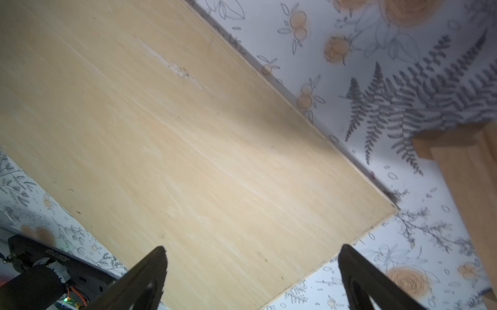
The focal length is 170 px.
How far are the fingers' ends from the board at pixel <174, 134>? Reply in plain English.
It measures 14.1 centimetres.
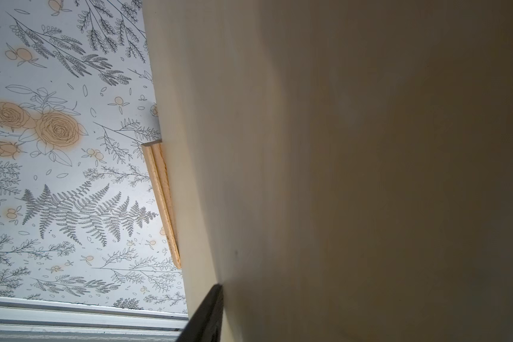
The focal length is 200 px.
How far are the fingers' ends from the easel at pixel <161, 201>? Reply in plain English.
It measures 22.9 centimetres.
